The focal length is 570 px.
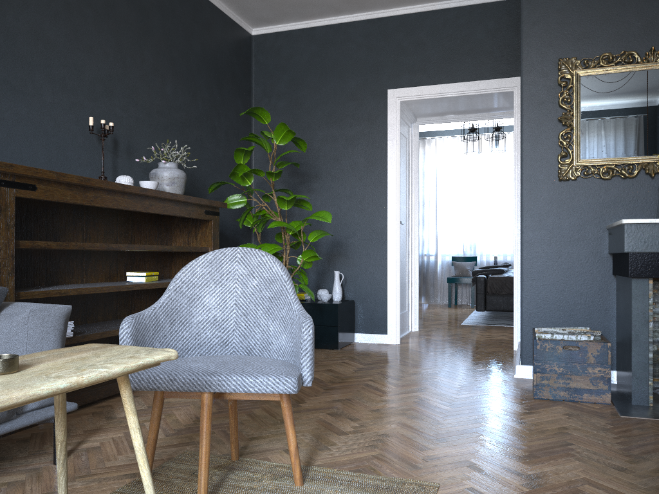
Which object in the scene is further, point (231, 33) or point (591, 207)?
point (231, 33)

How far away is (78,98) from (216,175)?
1632mm

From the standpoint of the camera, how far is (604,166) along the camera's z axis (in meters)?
3.50

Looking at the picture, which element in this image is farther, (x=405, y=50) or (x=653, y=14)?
(x=405, y=50)

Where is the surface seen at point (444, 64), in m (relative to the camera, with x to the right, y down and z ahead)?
(1.00, -1.67, 4.98)

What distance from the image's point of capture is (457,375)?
146 inches

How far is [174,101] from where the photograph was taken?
14.3ft

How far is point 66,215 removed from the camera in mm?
3271

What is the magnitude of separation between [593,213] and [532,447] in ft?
5.93

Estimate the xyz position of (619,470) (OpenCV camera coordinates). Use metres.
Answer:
(1.05, 0.78, 2.07)

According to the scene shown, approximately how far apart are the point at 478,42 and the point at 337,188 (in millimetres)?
1752

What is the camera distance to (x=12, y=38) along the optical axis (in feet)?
9.78

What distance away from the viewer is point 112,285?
10.5ft

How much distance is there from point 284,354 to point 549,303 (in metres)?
2.23

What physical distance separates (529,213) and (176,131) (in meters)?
2.65

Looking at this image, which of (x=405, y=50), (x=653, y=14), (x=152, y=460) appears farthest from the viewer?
(x=405, y=50)

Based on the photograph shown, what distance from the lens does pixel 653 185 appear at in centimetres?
344

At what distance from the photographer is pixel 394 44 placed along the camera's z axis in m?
5.12

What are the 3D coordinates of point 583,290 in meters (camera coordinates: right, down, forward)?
(1.59, 0.21, 3.57)

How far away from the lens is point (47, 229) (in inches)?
124

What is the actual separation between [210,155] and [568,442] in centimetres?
358

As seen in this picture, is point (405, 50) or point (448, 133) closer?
point (405, 50)

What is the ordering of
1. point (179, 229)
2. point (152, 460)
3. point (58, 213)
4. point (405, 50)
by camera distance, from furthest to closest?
point (405, 50) → point (179, 229) → point (58, 213) → point (152, 460)
